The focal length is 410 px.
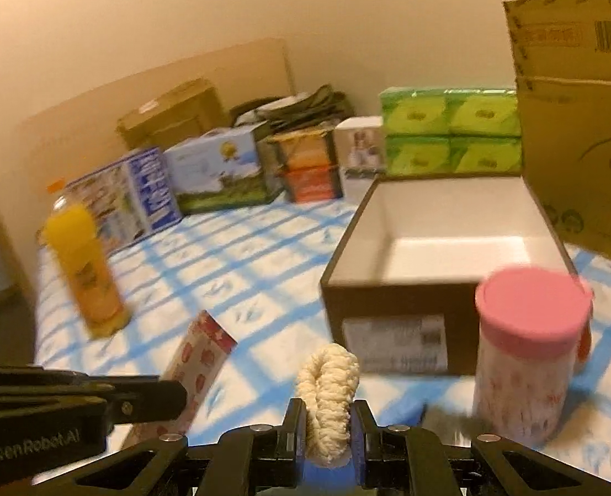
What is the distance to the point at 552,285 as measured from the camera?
0.920ft

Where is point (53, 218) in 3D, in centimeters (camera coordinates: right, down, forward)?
(-40.5, -6.2, 57.6)

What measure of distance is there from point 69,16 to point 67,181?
775 millimetres

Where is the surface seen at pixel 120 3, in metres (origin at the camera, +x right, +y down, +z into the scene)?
(-0.850, -1.161, 1.521)

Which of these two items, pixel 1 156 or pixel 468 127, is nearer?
pixel 468 127

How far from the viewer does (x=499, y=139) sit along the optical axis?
2.079 ft

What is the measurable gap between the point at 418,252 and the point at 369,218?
0.123 m

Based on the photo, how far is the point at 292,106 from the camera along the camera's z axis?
1671 mm

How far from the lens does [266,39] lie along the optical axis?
1.916m

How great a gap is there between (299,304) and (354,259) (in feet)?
0.434

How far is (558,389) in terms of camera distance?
26.6cm

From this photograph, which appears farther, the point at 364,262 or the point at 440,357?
the point at 364,262

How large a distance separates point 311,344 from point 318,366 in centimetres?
35.8

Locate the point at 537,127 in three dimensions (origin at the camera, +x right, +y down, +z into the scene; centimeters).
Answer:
(35.6, -20.2, 55.6)

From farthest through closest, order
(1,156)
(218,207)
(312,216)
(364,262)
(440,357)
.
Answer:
(1,156)
(218,207)
(312,216)
(364,262)
(440,357)

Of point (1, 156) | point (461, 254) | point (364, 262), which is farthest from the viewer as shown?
point (1, 156)

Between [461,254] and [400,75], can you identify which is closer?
[461,254]

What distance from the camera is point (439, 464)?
0.238ft

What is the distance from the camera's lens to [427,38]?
49.92 inches

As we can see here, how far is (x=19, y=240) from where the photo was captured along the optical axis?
60.78 inches

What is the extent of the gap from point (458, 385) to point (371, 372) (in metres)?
0.094

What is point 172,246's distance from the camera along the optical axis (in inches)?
37.59

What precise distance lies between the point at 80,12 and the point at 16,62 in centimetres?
35.2
